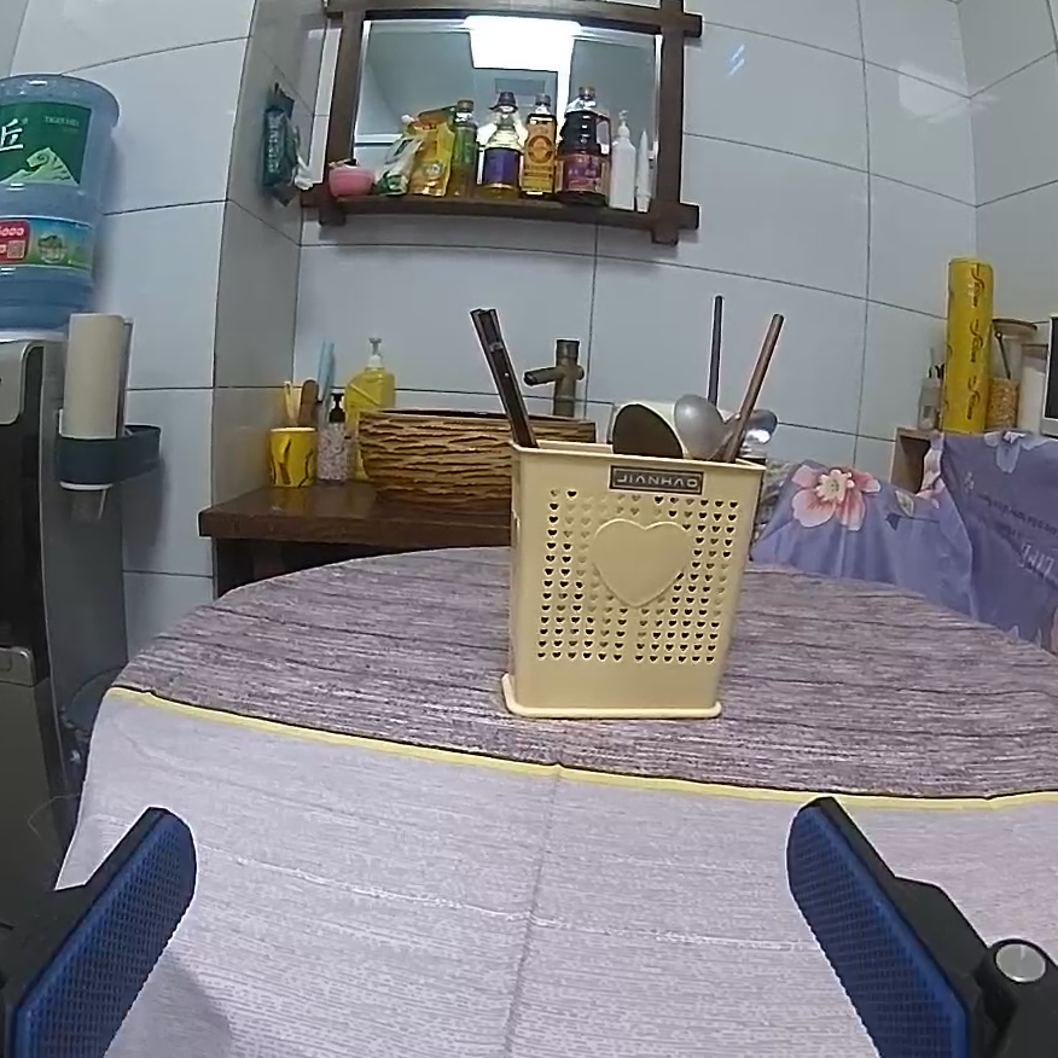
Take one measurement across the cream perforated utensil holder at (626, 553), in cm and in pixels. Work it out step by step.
Physical size ~ 13.5 cm
Edges: (510, 578), (741, 587)
Size in pixels = sqrt((741 - 510)**2 + (587 - 578)**2) = 231 px
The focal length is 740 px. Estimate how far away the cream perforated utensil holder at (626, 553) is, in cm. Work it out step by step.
Depth = focal length * physical size / size in pixels = 740 * 13.5 / 231 = 43.2 cm
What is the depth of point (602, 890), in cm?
27.5
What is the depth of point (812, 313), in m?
1.355
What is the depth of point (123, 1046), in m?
0.176
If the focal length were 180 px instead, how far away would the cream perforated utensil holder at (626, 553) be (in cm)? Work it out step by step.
Depth = focal length * physical size / size in pixels = 180 * 13.5 / 231 = 10.5 cm
